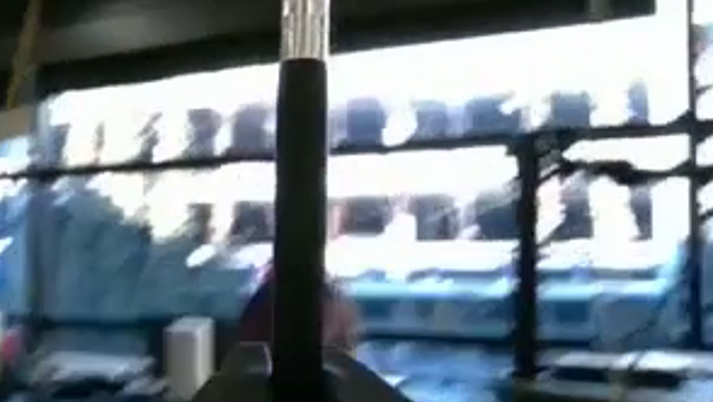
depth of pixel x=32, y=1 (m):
3.99
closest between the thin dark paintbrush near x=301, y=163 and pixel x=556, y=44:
thin dark paintbrush near x=301, y=163
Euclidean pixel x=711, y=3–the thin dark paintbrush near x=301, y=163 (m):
3.48
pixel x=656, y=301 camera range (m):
3.12
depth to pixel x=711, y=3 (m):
3.24
